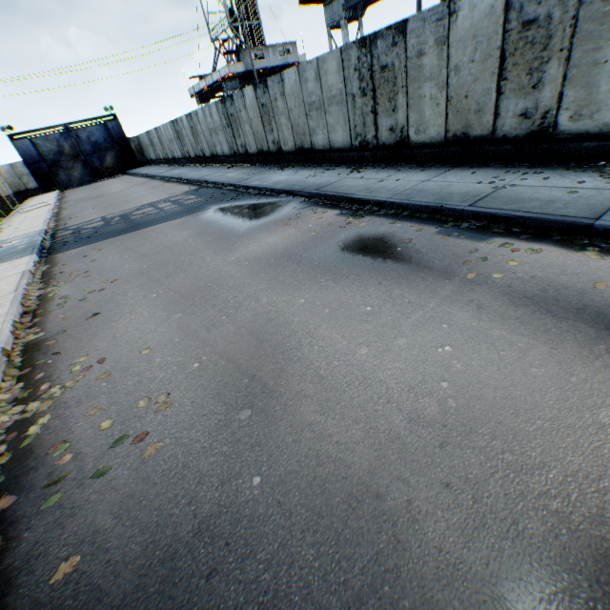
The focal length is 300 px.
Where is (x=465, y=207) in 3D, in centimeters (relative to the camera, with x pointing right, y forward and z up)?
(299, 568, 182)

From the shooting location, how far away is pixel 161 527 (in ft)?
7.47

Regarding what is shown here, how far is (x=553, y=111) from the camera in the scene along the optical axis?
20.6 feet

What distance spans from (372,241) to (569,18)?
17.5 ft

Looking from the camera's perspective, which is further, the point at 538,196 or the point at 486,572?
the point at 538,196

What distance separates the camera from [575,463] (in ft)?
6.77

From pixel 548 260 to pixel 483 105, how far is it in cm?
526

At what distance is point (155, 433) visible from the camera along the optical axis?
9.93 feet

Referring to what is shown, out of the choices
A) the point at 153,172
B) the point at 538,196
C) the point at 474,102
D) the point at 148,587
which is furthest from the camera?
the point at 153,172

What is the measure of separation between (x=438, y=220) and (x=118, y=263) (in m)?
7.71

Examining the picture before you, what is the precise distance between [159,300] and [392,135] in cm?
845

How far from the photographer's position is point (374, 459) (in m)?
2.37

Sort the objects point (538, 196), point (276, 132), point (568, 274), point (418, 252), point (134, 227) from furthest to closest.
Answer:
point (276, 132), point (134, 227), point (538, 196), point (418, 252), point (568, 274)

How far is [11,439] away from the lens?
11.0ft

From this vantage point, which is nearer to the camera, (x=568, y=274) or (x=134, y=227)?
(x=568, y=274)

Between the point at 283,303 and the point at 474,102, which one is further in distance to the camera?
the point at 474,102

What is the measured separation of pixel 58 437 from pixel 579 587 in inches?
173

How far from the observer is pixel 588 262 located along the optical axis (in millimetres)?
3857

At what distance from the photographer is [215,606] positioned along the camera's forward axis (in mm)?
1835

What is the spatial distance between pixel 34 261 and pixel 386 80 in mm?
11755

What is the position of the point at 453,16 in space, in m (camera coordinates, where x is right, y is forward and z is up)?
(3.34, 6.88, 6.50)

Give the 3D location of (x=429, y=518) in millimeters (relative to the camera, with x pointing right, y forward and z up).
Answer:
(808, 1980, -1383)

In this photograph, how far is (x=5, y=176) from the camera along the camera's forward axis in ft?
109
